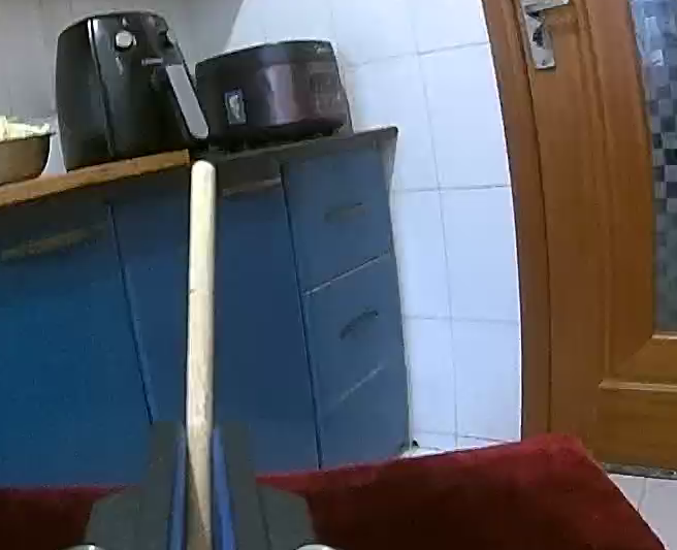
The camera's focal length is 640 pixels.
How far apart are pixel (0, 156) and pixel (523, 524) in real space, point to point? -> 33.6 inches.
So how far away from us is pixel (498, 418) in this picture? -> 57.5 inches.
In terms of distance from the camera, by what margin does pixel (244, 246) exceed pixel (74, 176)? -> 12.4 inches.
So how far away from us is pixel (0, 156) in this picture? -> 32.8 inches.
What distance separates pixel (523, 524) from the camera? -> 12.2 inches.
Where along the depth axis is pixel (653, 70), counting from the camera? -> 42.8 inches.
